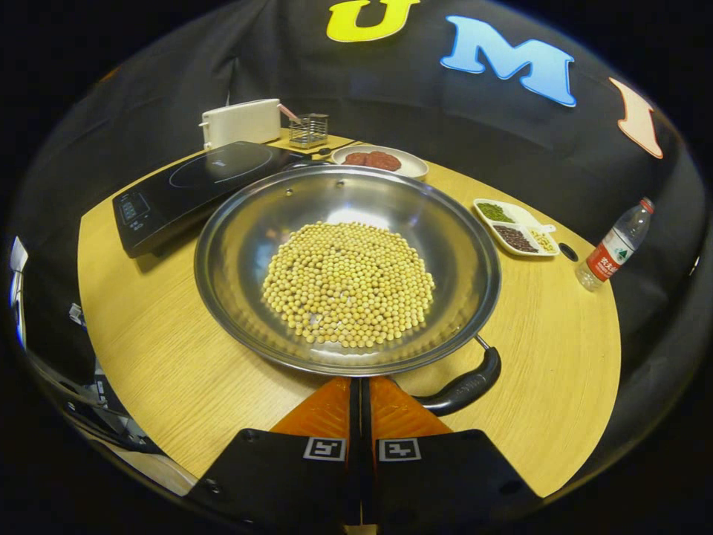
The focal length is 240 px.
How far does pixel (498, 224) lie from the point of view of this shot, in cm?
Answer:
About 34.5 centimeters
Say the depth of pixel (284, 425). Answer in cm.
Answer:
About 7.8 centimeters
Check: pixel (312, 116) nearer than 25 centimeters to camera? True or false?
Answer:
False
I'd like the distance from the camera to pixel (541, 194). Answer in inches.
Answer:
About 17.6 inches
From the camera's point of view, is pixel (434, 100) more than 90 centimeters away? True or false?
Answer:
False
